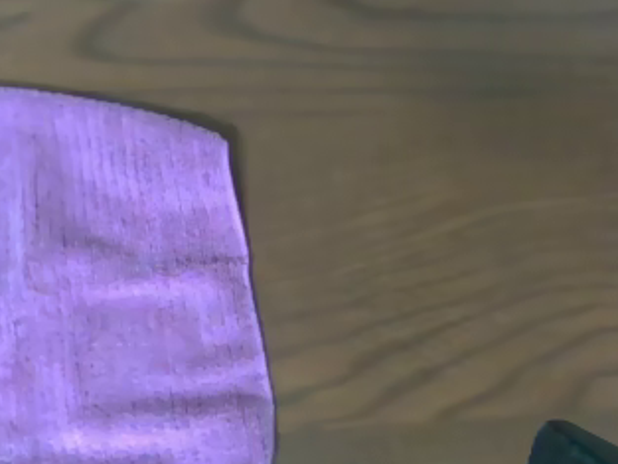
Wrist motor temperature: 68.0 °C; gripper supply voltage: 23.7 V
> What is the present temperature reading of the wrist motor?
The wrist motor temperature is 68.0 °C.
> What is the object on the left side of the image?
A purple cloth.
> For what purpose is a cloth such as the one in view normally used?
It is normally used for wiping or drying surfaces and objects.
> Has the surface at (332, 348) got more than 70 centimetres of space between it and the camera?
No
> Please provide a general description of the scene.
A purple ribbed cloth lies on a brown wooden surface with visible grain, extending beyond the left and bottom edges of the view. The rest of the surface is largely bare. A small part of a dark, rounded object appears in the bottom right corner.
> What depth would a depth sensor at the camera report for the cloth located at (30, 303) in cm? Digits only.
36.8
